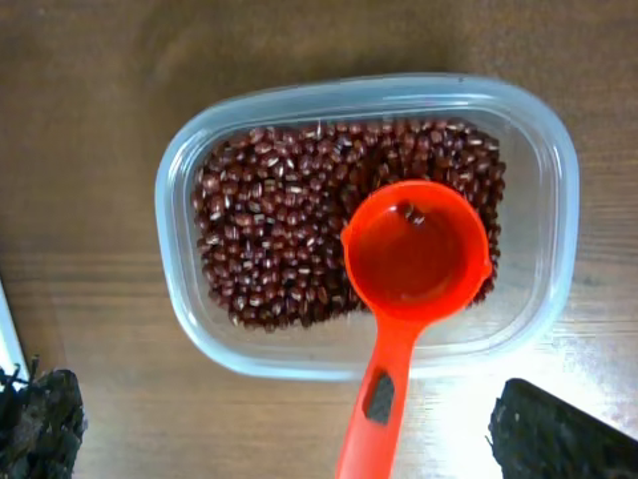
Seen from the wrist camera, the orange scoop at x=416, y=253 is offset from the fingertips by 5.4 centimetres to the right.
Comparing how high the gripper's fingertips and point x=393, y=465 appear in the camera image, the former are higher.
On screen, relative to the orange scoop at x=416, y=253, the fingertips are lower.
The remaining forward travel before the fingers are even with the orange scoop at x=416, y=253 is 10.1 centimetres.
